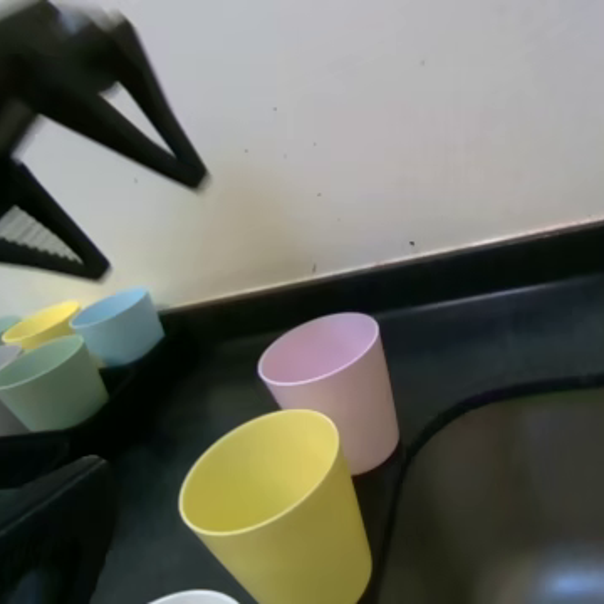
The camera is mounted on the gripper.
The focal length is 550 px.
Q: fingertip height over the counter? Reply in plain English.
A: The tool tip's height over the counter is 17.2 cm.
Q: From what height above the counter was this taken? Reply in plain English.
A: The camera is 24.5 cm above the counter.
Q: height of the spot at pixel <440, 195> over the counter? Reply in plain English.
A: Relative to the counter, the height of the spot at pixel <440, 195> is 9.7 cm.
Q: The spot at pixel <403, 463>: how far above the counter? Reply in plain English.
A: Measured up from the counter, the spot at pixel <403, 463> is at 0.0 cm.
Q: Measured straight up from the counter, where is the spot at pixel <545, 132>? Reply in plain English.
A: The spot at pixel <545, 132> is 12.8 cm above the counter.
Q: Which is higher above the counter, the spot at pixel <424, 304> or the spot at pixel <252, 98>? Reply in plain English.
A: Of the spot at pixel <424, 304> and the spot at pixel <252, 98>, the spot at pixel <252, 98> is higher.
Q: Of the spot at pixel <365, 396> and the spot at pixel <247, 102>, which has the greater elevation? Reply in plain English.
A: Of the spot at pixel <365, 396> and the spot at pixel <247, 102>, the spot at pixel <247, 102> is higher.
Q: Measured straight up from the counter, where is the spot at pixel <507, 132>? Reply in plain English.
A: Relative to the counter, the height of the spot at pixel <507, 132> is 13.5 cm.
